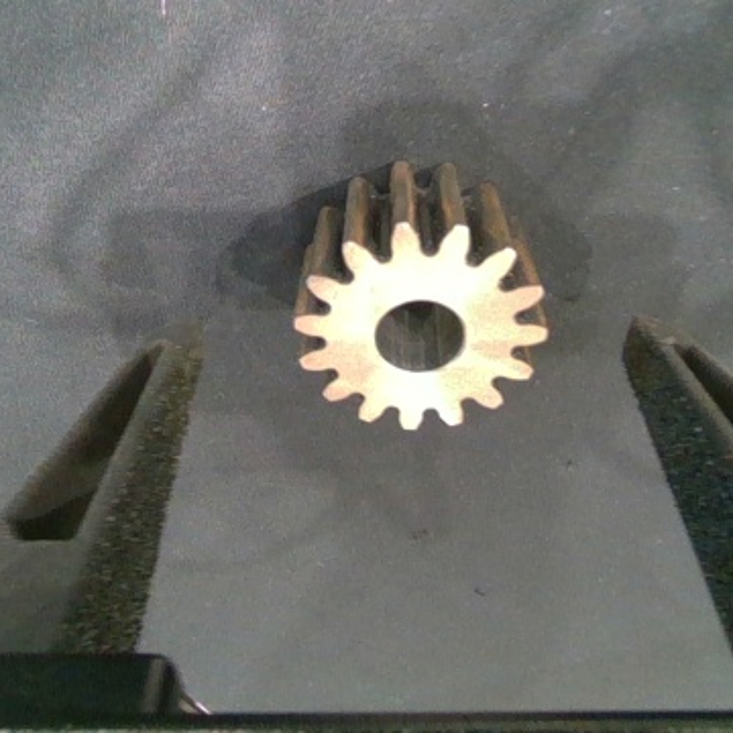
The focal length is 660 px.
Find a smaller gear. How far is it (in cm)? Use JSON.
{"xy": [416, 326], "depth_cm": 12.3}
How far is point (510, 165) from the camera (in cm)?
11.8
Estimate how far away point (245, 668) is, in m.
0.234
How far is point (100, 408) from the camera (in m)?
0.101
